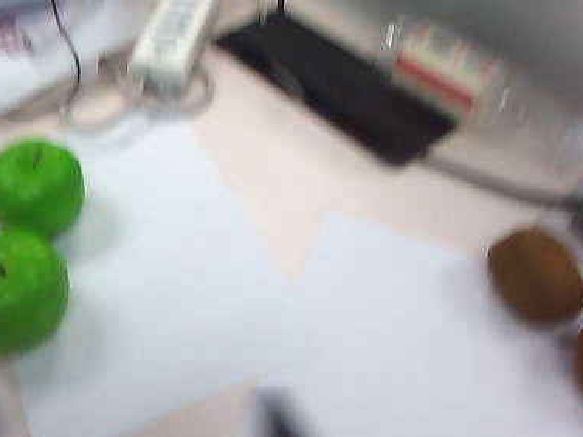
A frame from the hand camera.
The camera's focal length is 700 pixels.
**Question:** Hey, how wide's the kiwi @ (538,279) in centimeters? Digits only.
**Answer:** 5.6

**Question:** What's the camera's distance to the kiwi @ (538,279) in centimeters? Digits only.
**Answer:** 49.5

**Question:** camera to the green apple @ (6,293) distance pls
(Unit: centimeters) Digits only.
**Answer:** 46.0

